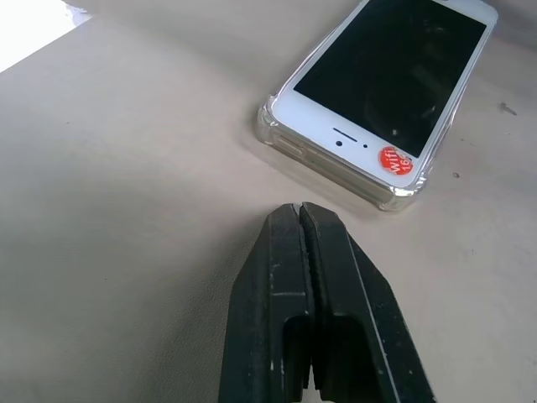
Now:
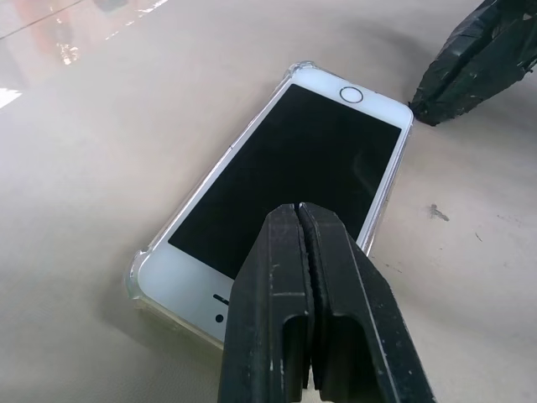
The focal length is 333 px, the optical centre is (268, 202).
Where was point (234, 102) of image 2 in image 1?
[327, 6]
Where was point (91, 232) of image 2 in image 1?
[222, 89]
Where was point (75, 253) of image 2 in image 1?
[212, 101]
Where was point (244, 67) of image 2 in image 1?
out of view
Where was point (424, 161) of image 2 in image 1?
[495, 69]
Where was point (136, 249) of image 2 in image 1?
[258, 105]
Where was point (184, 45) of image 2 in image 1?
out of view
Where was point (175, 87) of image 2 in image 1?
out of view
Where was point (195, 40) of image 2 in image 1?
out of view
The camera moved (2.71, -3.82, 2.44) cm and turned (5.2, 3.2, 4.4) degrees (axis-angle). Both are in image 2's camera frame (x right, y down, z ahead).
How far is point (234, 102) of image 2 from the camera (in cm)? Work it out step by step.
Same point in image 1: (327, 6)
Lens distortion: small
Corrected for the turn = (327, 6) rotated by (-5.2, -3.2, -4.4) degrees = (292, 43)
Shift in y = 43 − 102 = -59 px
Pixels from centre = 43 − 202 = -159 px
Depth = (focal length × move down − pixels from centre × move ahead) ÷ shift = (333 × (-3.82) − (-159) × 2.44) ÷ (-59) = (-1272.06 − (-387.96)) ÷ (-59) = -884.1 ÷ (-59) = 15.0 cm
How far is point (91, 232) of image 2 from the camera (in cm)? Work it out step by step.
Same point in image 1: (222, 89)
Lens distortion: small
Corrected for the turn = (222, 89) rotated by (-5.2, -3.2, -4.4) degrees = (197, 125)
Shift in y = 125 − 232 = -107 px
Pixels from centre = 125 − 202 = -77 px
Depth = (focal length × move down − pixels from centre × move ahead) ÷ shift = (333 × (-3.82) − (-77) × 2.44) ÷ (-107) = (-1272.06 − (-187.88)) ÷ (-107) = -1084.18 ÷ (-107) = 10.1 cm
